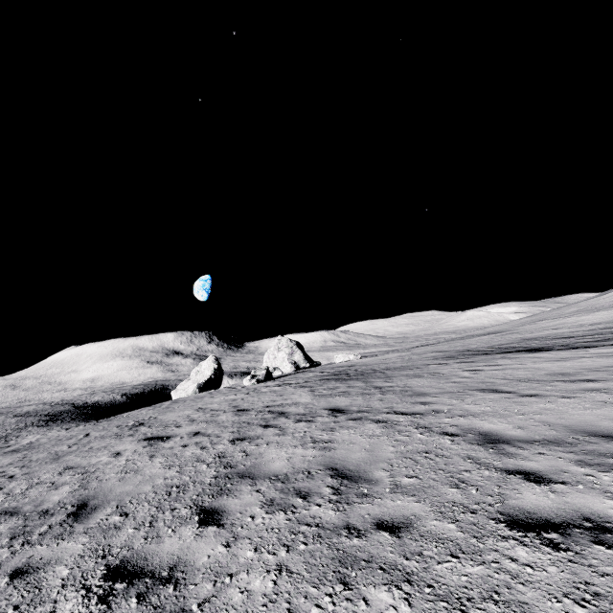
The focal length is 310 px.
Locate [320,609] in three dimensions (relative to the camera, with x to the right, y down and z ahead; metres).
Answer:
(0.11, 2.39, 2.42)

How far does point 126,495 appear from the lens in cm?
505

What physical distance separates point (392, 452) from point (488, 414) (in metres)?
2.63

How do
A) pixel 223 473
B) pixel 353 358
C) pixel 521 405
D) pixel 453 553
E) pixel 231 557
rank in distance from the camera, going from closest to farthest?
pixel 453 553
pixel 231 557
pixel 223 473
pixel 521 405
pixel 353 358

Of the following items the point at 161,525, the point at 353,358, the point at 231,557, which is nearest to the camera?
the point at 231,557

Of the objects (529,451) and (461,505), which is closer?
(461,505)

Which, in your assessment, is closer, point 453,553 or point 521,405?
point 453,553

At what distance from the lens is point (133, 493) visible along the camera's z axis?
509 cm

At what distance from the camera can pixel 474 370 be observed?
38.0 feet

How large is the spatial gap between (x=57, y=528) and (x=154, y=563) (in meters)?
2.25

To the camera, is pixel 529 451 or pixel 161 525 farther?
pixel 529 451

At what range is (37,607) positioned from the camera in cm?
287

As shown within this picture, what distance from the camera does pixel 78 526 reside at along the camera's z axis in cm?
428

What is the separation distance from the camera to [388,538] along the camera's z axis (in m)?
3.08

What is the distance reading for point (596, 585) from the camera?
7.50ft

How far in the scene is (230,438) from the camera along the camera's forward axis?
24.6 ft

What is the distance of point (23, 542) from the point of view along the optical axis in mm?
4102

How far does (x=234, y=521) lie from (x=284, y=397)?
9101 millimetres

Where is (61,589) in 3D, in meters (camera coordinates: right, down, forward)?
(-2.44, 2.82, 3.06)

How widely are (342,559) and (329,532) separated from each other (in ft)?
1.44

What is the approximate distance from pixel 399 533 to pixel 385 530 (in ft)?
0.51

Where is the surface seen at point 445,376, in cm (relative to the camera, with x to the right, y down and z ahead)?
(510, 258, 1122)

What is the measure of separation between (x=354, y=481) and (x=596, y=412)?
189 inches
